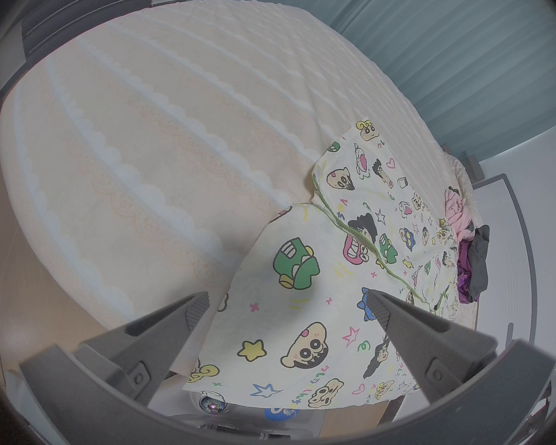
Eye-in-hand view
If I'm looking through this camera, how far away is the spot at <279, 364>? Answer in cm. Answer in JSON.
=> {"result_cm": 12.1}
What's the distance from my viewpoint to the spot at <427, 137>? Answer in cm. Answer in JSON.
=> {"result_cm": 64.4}
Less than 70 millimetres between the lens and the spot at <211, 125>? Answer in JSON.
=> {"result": false}
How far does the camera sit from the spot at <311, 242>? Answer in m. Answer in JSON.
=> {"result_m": 0.160}
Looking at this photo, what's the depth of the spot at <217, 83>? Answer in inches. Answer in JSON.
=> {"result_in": 6.6}
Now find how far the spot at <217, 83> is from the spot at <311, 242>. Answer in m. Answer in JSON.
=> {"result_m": 0.225}
